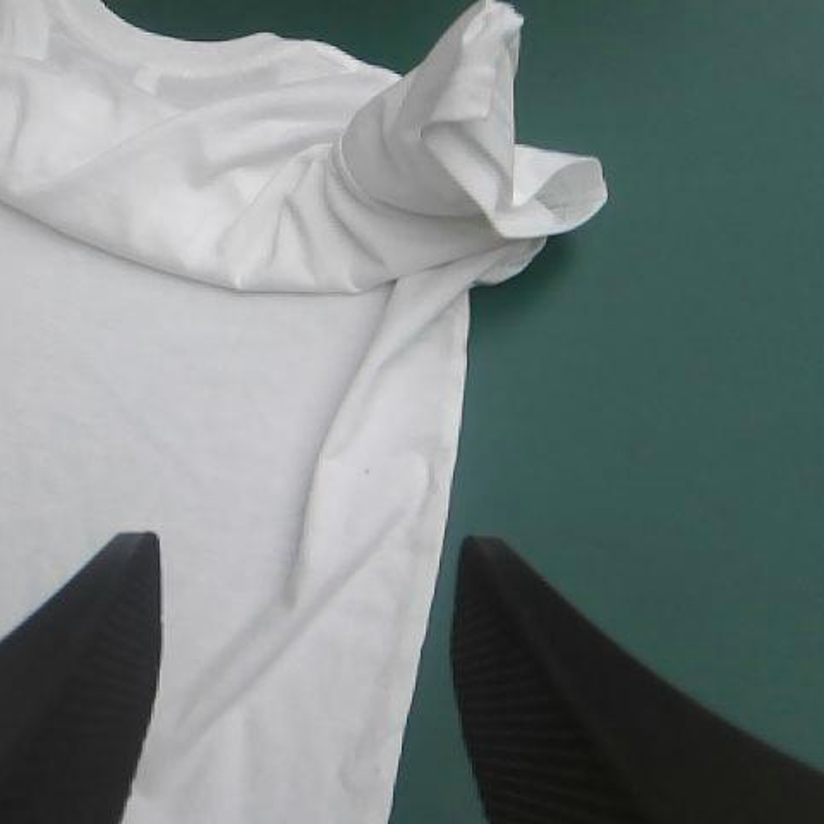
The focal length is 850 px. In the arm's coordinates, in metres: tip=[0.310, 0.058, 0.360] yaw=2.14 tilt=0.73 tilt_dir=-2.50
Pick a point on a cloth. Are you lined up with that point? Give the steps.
Cloth: pixel (96, 275)
Going straight down, the gripper lands at: (335, 668)
Offset right in the image ≈ -0.129 m
Offset up in the image ≈ 0.198 m
Image right, in the arm's axes = (cos(yaw), sin(yaw)) = (cos(2.14), sin(2.14)) = (-0.539, 0.842)
Image up, in the arm's axes = (-sin(yaw), cos(yaw)) = (-0.842, -0.539)
Move = offset right × image right + offset up × image up = -0.129 × (-0.539, 0.842) + 0.198 × (-0.842, -0.539) = (-0.097, -0.215) m
Target = tip + move = (0.310, 0.058) + (-0.097, -0.215) = (0.213, -0.157) m
Length of the move = √((-0.097)² + (-0.215)²) = 0.236 m
Lined up (within 0.02 m)? 0.236 ≥ 0.02, so no
